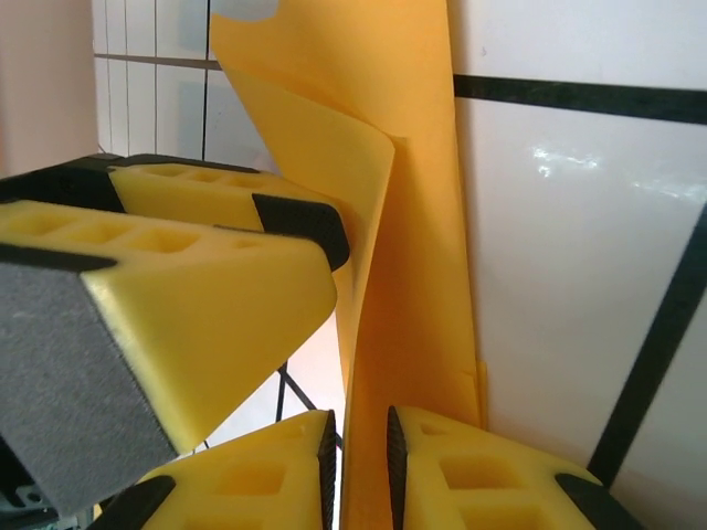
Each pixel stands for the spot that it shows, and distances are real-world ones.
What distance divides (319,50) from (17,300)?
0.086 metres

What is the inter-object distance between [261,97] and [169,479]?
0.338 ft

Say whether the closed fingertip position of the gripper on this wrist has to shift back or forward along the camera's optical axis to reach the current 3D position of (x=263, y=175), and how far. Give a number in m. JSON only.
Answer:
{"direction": "forward", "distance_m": 0.032}

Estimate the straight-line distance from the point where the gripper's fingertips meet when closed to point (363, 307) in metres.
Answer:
0.028

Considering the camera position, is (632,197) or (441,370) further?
(441,370)

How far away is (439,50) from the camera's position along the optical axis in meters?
0.082

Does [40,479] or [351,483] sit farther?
[351,483]

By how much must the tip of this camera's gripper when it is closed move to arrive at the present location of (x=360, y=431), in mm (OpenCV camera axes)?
(0, 4, 10)

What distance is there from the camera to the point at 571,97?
0.066m

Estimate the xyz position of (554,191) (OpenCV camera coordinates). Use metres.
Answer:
(0.032, -0.013, 0.070)

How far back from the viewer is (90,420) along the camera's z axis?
73mm

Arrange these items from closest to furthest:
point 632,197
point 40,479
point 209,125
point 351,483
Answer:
point 632,197 < point 40,479 < point 351,483 < point 209,125

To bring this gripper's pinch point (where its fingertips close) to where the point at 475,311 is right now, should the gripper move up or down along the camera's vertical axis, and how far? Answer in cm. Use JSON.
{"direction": "up", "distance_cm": 2.6}

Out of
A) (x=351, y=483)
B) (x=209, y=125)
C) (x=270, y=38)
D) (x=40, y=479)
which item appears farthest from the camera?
(x=209, y=125)

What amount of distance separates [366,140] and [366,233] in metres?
0.020

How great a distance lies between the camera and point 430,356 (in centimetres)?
9.2

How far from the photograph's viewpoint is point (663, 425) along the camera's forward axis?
0.197 feet

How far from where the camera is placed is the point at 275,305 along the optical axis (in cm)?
7.9

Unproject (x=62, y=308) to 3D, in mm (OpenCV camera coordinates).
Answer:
(-43, 6, 65)

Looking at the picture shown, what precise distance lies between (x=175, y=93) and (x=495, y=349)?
23.1 centimetres

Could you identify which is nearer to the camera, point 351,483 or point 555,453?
point 555,453

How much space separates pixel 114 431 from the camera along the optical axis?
7.4cm

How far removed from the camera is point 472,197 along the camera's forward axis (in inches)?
3.27

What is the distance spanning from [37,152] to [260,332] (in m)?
0.602

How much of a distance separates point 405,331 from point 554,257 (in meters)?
0.037

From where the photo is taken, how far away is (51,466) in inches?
3.11

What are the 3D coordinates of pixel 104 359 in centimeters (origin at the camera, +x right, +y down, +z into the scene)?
(-3.9, 1.4, 6.8)
